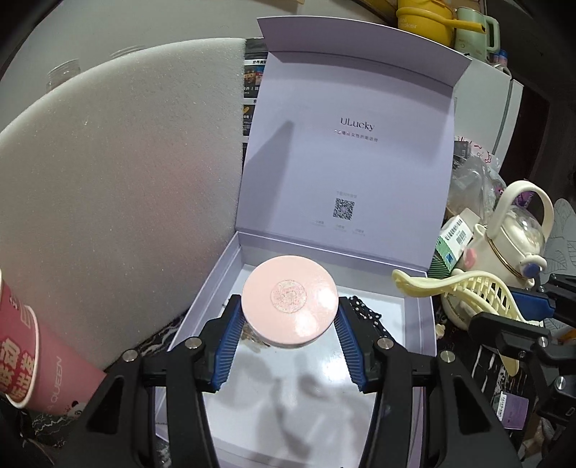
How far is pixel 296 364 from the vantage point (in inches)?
7.70

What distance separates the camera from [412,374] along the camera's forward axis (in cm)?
6.2

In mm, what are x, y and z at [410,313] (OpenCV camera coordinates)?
(144, 81, 220)

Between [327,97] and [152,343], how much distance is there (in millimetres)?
329

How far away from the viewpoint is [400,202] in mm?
201

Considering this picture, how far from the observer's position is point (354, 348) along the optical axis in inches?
3.16

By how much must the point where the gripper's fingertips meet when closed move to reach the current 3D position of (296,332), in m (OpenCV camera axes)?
(0.005, 0.007, -0.031)

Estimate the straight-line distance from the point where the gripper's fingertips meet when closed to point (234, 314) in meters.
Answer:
0.04

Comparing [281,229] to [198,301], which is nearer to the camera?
[198,301]

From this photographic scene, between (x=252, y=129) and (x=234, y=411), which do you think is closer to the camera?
(x=234, y=411)

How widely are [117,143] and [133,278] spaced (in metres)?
0.11

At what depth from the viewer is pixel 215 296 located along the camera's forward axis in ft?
0.70

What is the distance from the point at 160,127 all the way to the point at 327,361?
0.815 ft

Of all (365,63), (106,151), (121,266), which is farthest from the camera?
(365,63)

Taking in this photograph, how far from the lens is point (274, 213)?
0.23 meters

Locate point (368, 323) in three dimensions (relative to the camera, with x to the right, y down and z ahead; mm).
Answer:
(37, 37, 92)

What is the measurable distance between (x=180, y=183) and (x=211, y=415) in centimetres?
20.8

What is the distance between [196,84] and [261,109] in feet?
0.34

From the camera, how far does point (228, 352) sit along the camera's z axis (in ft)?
0.28

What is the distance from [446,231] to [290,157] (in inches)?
8.20

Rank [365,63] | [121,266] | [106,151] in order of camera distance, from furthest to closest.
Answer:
1. [365,63]
2. [121,266]
3. [106,151]

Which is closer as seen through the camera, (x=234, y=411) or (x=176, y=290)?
(x=234, y=411)

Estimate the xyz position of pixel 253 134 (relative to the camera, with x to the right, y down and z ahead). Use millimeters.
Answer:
(-36, -118, 217)

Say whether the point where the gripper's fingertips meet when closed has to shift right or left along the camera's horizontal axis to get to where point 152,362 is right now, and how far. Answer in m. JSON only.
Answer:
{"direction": "left", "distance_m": 0.053}

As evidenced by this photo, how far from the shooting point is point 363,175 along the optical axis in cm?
20.3

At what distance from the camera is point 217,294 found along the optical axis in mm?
217

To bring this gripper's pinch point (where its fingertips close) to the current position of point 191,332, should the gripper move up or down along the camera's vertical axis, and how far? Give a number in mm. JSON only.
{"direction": "down", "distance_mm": 46}
